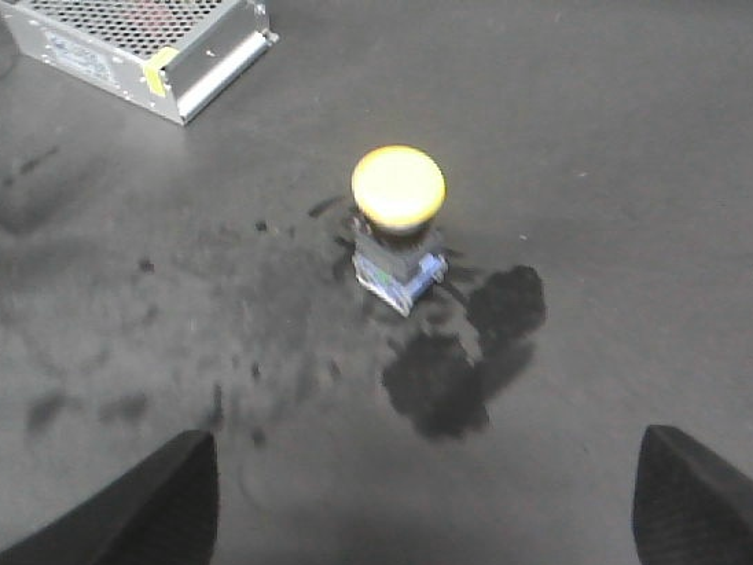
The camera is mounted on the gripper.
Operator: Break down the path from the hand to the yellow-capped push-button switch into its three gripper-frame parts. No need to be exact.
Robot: Left: 1 cm, up: 2 cm, forward: 19 cm
